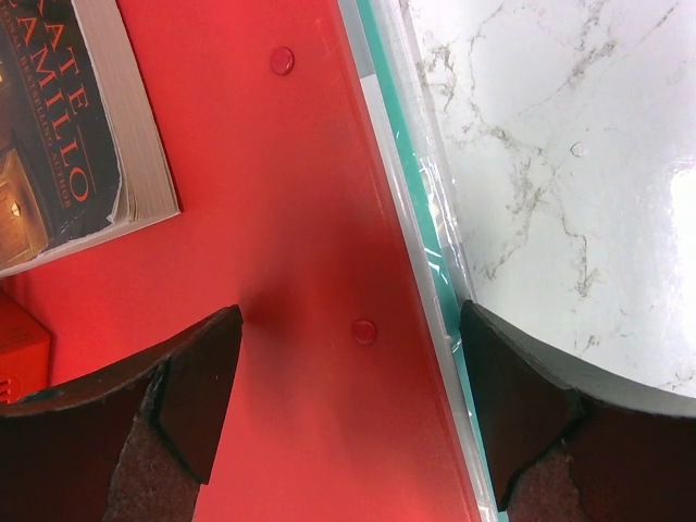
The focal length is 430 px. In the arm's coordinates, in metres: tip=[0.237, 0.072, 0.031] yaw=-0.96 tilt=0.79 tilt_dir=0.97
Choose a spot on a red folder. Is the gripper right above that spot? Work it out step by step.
Red folder: at (272, 218)
Where the gripper would land: (349, 315)
Error right in the picture ~ -0.026 m
Error up in the picture ~ 0.034 m
Picture right, in the arm's axes = (cos(yaw), sin(yaw)) = (cos(-0.96), sin(-0.96)) = (0.574, -0.819)
Picture up, in the arm's axes = (-sin(yaw), cos(yaw)) = (0.819, 0.574)
Move = error right * picture right + error up * picture up = -0.026 * (0.574, -0.819) + 0.034 * (0.819, 0.574) = (0.013, 0.041) m
New position = tip + move = (0.237, 0.072) + (0.013, 0.041) = (0.250, 0.113) m
Length of the move = sqrt(0.013**2 + 0.041**2) = 0.043 m
Lined up (within 0.02 m)? 0.043 >= 0.02, so no
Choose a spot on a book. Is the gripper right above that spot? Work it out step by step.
Book: at (54, 109)
Where the gripper would land: (349, 315)
Error right in the picture ~ -0.104 m
Error up in the picture ~ 0.074 m
Picture right, in the arm's axes = (cos(yaw), sin(yaw)) = (cos(-0.96), sin(-0.96)) = (0.574, -0.819)
Picture up, in the arm's axes = (-sin(yaw), cos(yaw)) = (0.819, 0.574)
Move = error right * picture right + error up * picture up = -0.104 * (0.574, -0.819) + 0.074 * (0.819, 0.574) = (0.001, 0.128) m
New position = tip + move = (0.237, 0.072) + (0.001, 0.128) = (0.238, 0.200) m
Length of the move = sqrt(0.001**2 + 0.128**2) = 0.128 m
Lined up (within 0.02 m)? 0.128 >= 0.02, so no
